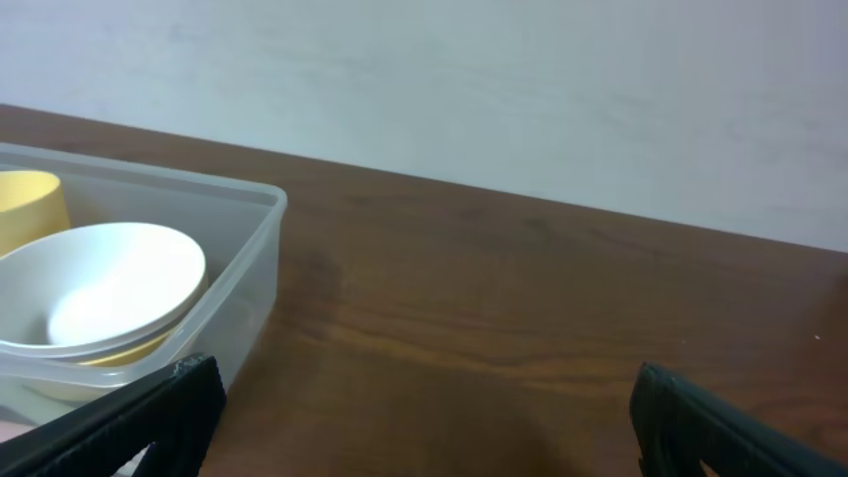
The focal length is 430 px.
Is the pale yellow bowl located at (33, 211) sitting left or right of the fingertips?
That's left.
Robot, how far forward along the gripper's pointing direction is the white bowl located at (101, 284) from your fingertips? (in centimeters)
Around 18.6 cm to go.
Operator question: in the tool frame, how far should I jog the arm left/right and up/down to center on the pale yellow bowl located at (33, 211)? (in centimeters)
It's 25.1 cm to the left and 2.8 cm down in the gripper's frame.
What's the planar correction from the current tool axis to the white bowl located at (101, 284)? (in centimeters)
To line the gripper up with the white bowl located at (101, 284) in its own frame, it should move 22.6 cm to the left and 8.4 cm down.
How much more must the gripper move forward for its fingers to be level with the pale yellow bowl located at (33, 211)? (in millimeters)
That'd be 184 mm.
